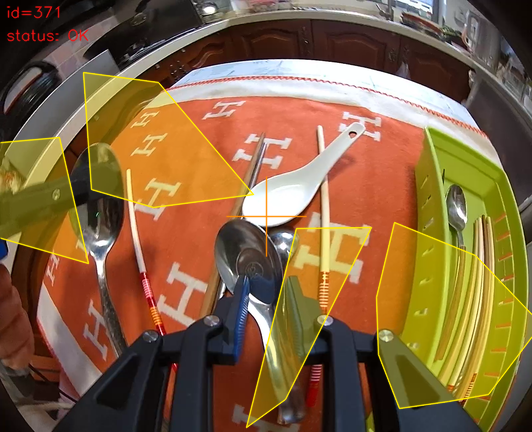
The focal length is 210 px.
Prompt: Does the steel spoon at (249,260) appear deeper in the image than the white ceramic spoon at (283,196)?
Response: No

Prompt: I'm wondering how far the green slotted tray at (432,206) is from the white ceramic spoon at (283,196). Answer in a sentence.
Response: The straight-line distance between the white ceramic spoon at (283,196) and the green slotted tray at (432,206) is 11.1 centimetres.

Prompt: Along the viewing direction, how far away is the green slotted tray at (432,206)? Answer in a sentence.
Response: The distance between the lens and the green slotted tray at (432,206) is 10.5 centimetres.

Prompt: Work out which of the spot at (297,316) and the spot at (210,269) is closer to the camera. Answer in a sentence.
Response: For the spot at (297,316) versus the spot at (210,269), closer to the camera is the spot at (297,316).

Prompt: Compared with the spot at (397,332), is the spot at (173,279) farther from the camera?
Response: Yes

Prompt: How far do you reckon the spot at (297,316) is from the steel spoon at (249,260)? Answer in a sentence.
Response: Going straight from the spot at (297,316) to the steel spoon at (249,260) covers 5.3 centimetres.

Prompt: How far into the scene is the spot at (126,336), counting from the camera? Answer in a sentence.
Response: Along the camera's viewing axis, the spot at (126,336) is 12.5 centimetres out.

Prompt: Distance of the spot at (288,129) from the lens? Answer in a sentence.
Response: Along the camera's viewing axis, the spot at (288,129) is 19.5 centimetres out.

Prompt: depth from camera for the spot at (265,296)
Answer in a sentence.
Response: Looking through the camera, the spot at (265,296) is about 12.0 centimetres away.

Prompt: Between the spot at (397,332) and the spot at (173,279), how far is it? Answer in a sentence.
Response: In the real scene, the spot at (173,279) and the spot at (397,332) are separated by 16.7 centimetres, point to point.

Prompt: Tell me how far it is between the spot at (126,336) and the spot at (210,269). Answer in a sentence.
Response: As the crow flies, the spot at (126,336) to the spot at (210,269) is 10.2 centimetres.

